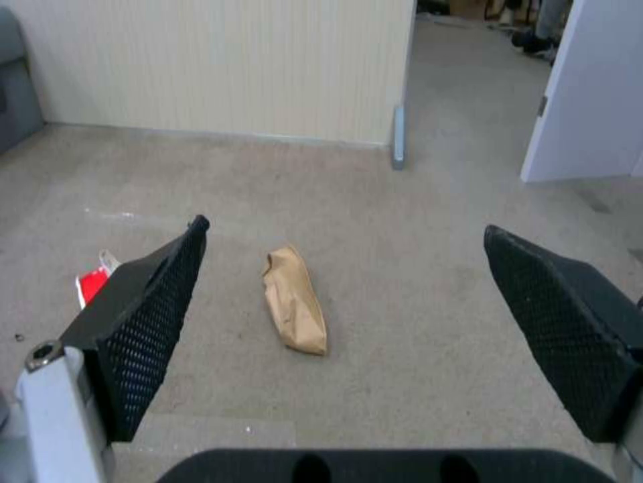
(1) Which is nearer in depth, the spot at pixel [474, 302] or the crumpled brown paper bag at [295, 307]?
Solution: the crumpled brown paper bag at [295, 307]
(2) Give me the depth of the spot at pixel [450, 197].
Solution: about 93.8 cm
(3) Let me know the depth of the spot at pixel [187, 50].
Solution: about 104.1 cm
